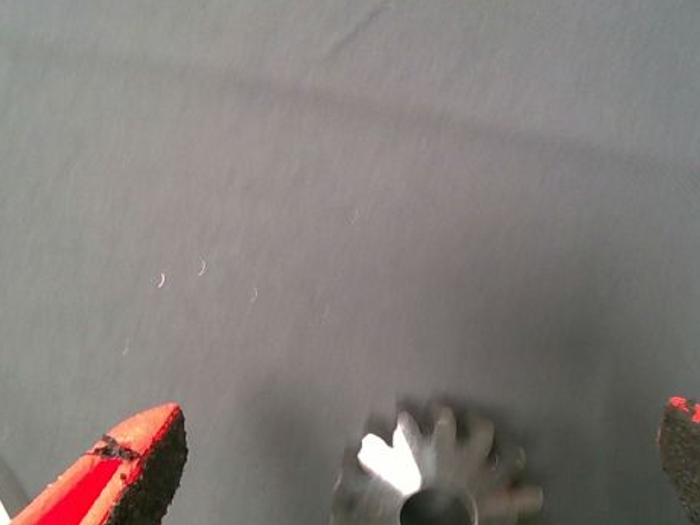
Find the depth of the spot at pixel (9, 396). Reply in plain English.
The spot at pixel (9, 396) appears at a camera distance of 14.5 cm.
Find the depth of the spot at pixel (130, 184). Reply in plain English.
The spot at pixel (130, 184) appears at a camera distance of 14.5 cm.
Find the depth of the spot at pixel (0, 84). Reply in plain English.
The spot at pixel (0, 84) appears at a camera distance of 14.9 cm.
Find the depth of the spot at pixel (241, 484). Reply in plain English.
The spot at pixel (241, 484) appears at a camera distance of 14.2 cm.
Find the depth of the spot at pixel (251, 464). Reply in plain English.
The spot at pixel (251, 464) appears at a camera distance of 14.2 cm.
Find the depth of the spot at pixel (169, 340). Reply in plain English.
The spot at pixel (169, 340) appears at a camera distance of 14.4 cm.
